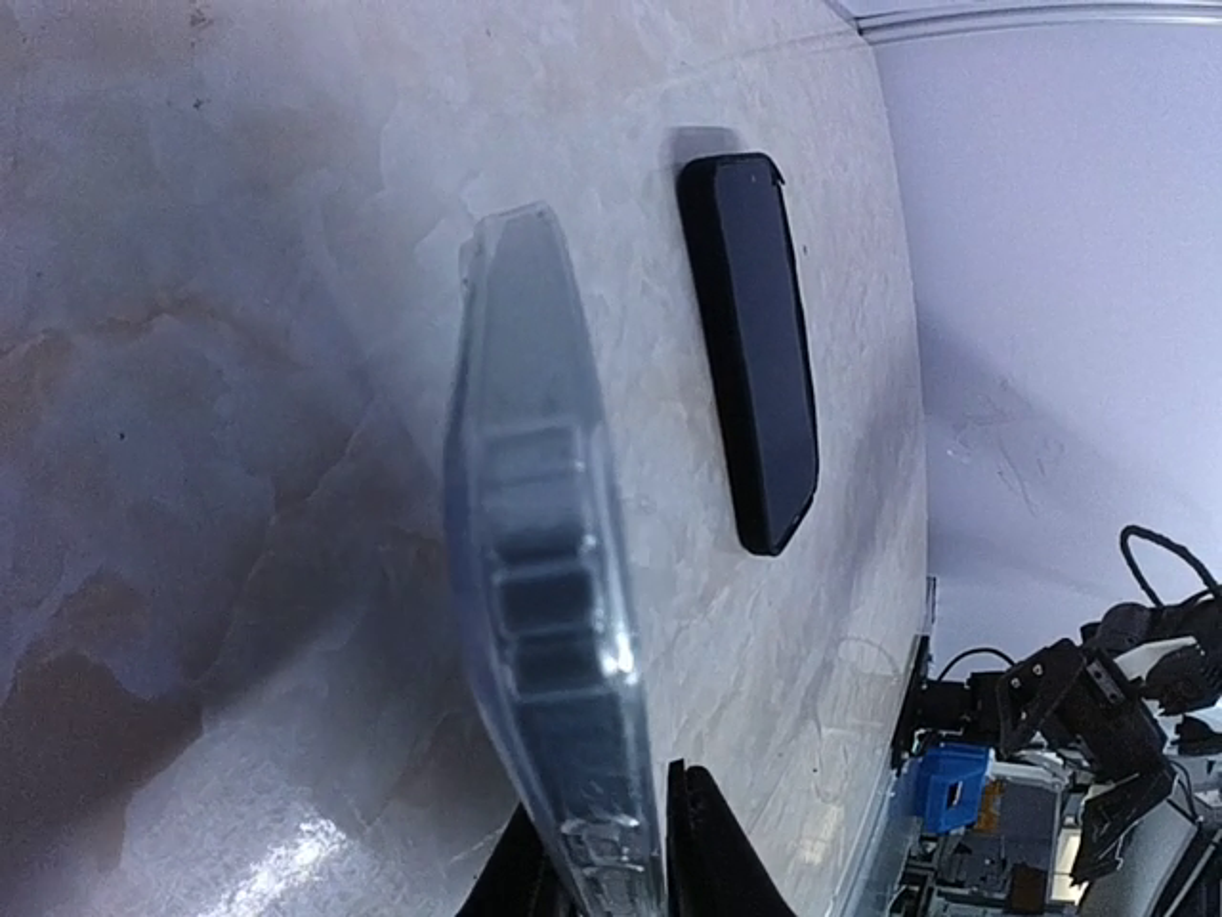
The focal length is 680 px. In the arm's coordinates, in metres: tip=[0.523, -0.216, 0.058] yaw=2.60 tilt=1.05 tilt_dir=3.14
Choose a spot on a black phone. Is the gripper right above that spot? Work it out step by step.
Black phone: pixel (732, 205)
Spot straight below the gripper: (414, 725)
Offset right in the picture ≈ 0.125 m
Offset up in the picture ≈ 0.137 m
Picture right, in the arm's axes = (cos(yaw), sin(yaw)) = (cos(2.60), sin(2.60)) = (-0.857, 0.516)
Picture up, in the arm's axes = (-sin(yaw), cos(yaw)) = (-0.516, -0.857)
Move = offset right × picture right + offset up × picture up = 0.125 × (-0.857, 0.516) + 0.137 × (-0.516, -0.857) = (-0.178, -0.053) m
Target = tip + move = (0.523, -0.216) + (-0.178, -0.053) = (0.345, -0.269) m
Distance to move = √((-0.178)² + (-0.053)²) = 0.186 m
Lined up (within 0.02 m)? 0.186 ≥ 0.02, so no
